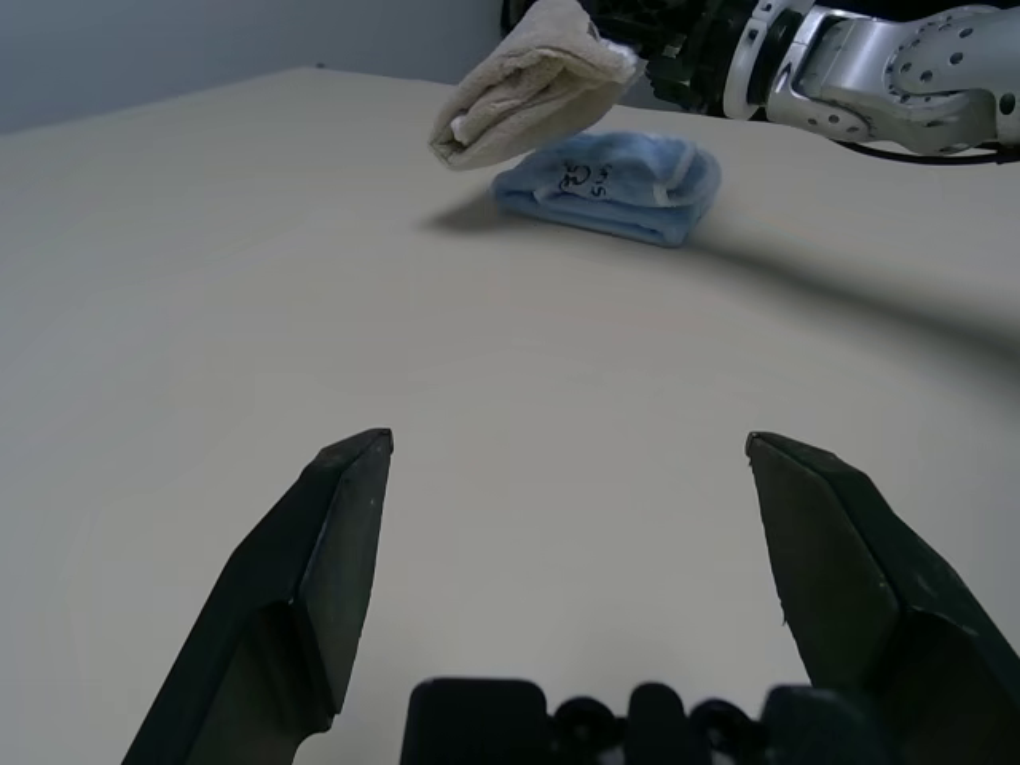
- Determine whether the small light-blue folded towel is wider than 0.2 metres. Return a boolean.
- false
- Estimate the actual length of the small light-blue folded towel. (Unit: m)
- about 0.149 metres
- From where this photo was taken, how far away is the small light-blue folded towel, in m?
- about 0.462 metres
